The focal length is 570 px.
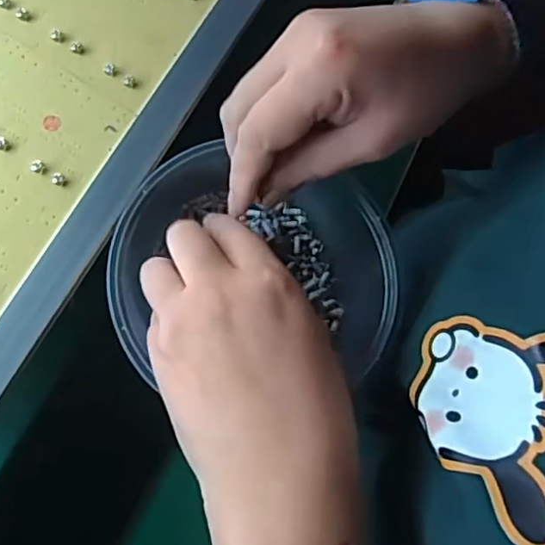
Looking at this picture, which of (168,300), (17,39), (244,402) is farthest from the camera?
(17,39)

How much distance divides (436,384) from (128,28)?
23.4cm

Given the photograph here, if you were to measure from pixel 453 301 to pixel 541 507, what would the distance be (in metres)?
0.082

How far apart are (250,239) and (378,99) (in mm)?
81

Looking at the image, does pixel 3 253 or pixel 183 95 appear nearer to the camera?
pixel 3 253

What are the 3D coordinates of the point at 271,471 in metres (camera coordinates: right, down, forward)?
(-0.003, 0.070, 0.216)

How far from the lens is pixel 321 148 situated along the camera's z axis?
0.261m

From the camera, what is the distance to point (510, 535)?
0.205 meters

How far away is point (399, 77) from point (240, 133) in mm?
68

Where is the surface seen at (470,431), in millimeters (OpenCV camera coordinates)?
(68, 55, 231)

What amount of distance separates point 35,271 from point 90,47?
127 mm

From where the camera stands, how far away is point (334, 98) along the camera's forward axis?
0.234 m

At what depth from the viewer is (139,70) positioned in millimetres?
297

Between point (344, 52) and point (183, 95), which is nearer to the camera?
point (344, 52)

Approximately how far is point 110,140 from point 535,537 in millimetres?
236

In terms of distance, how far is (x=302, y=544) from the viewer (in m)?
0.209

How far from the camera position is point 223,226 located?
28.0 centimetres

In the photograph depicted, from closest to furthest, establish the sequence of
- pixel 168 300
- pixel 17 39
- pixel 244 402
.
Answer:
pixel 244 402
pixel 168 300
pixel 17 39

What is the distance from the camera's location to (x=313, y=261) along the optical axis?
0.344 meters

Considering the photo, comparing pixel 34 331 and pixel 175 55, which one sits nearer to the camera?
pixel 34 331

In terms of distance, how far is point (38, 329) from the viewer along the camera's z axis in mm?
262

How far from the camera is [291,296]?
0.241m

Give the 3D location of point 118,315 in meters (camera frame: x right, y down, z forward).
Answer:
(-0.076, 0.021, 0.273)
